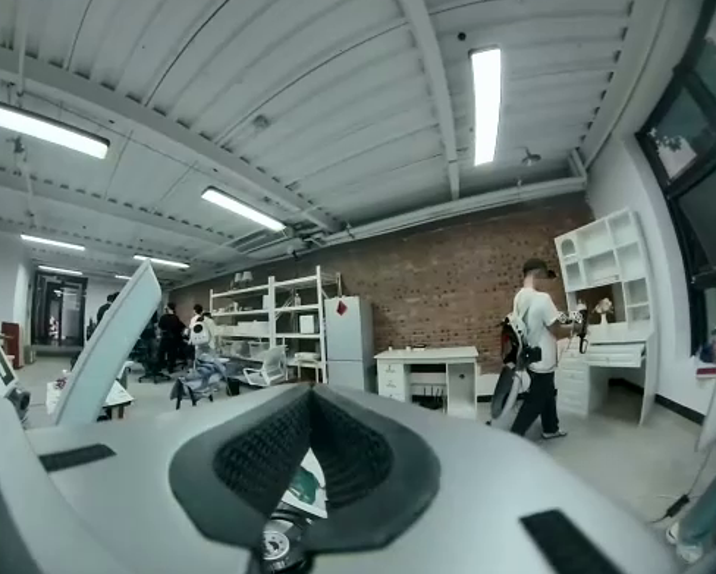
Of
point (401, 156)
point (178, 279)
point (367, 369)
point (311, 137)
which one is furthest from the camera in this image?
point (178, 279)

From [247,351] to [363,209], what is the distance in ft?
10.709

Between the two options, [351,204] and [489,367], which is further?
[351,204]

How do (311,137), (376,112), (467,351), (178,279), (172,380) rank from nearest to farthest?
(376,112) < (311,137) < (467,351) < (172,380) < (178,279)

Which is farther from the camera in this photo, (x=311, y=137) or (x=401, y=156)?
(x=401, y=156)

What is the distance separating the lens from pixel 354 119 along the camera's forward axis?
1.718m

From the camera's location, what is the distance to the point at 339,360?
9.643 ft

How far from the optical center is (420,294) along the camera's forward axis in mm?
3250

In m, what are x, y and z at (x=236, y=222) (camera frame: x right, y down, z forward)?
(-2.044, -1.115, 3.333)

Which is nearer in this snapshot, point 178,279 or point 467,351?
point 467,351

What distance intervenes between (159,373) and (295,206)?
4654 mm

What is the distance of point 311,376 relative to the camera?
10.504ft

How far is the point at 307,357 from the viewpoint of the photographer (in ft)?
10.324

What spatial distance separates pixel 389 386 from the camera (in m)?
2.721

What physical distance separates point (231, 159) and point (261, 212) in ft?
2.480

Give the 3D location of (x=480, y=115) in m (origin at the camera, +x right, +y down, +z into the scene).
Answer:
(0.966, -1.239, 1.341)

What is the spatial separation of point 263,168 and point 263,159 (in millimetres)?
146

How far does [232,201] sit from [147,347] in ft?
13.678

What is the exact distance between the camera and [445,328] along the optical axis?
10.078 ft

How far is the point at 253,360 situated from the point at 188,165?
3.230 metres

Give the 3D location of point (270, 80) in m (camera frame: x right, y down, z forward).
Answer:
(-0.574, -1.540, 1.177)

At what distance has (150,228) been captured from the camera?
9.339 feet

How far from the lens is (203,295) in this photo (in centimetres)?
513.3
